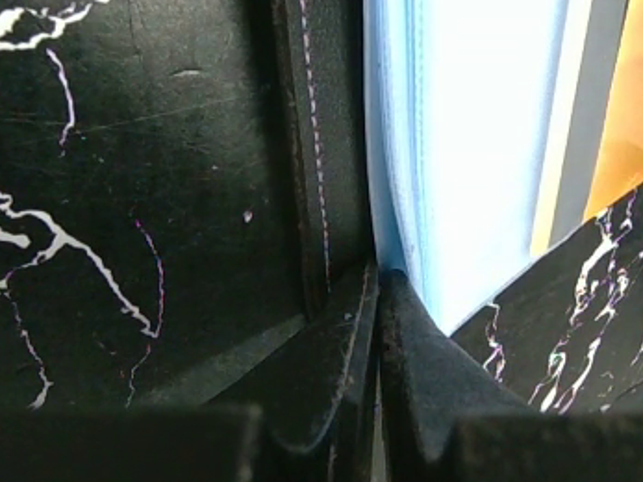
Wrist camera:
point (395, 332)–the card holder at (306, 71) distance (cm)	4.0
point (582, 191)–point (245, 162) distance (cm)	8.5
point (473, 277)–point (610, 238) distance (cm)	8.4
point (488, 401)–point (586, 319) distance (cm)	17.5
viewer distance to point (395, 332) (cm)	10.7
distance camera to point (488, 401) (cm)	8.1
